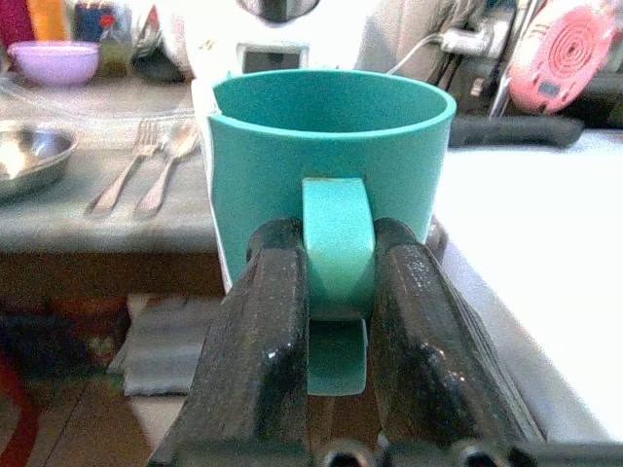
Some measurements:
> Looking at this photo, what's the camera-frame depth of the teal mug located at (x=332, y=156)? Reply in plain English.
Looks like 90 mm.
